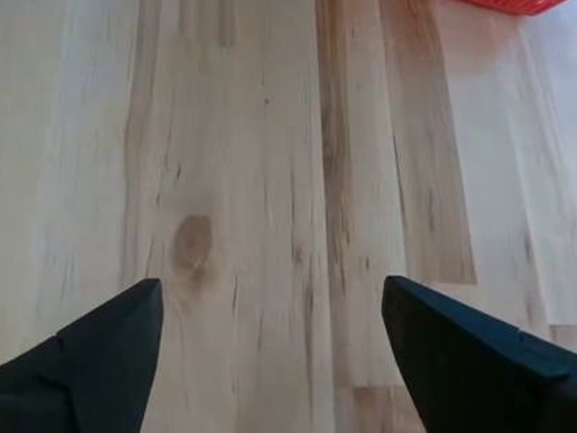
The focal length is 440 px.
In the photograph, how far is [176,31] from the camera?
0.219 m

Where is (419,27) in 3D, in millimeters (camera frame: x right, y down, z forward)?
(82, -119, 288)

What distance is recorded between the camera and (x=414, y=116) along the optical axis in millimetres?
264

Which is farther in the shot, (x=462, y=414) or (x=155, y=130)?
(x=155, y=130)

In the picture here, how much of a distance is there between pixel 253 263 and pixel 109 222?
66 mm

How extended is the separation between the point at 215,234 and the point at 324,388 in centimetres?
8.3

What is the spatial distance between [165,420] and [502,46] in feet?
1.015

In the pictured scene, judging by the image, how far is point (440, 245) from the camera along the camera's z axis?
24.2 cm

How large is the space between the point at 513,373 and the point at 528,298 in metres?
0.212

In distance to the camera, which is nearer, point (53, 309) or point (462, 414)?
point (462, 414)

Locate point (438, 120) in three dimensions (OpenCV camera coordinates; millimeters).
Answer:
(88, -56, 270)

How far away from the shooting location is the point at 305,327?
0.200m

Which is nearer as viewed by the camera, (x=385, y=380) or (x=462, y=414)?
(x=462, y=414)

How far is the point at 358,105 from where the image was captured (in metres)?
0.250

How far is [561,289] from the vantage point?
26.6cm

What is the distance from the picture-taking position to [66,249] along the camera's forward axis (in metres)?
0.170

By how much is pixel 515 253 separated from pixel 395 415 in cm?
11.9

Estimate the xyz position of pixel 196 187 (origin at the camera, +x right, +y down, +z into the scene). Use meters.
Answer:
(-0.042, -0.013, 0.199)

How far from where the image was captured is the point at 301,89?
0.238 meters

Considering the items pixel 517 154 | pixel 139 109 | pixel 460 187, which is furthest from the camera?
pixel 517 154

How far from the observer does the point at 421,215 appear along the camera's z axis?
0.244m

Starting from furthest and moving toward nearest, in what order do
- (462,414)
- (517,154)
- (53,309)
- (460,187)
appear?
(517,154) > (460,187) > (53,309) > (462,414)

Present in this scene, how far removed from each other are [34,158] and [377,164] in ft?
0.552
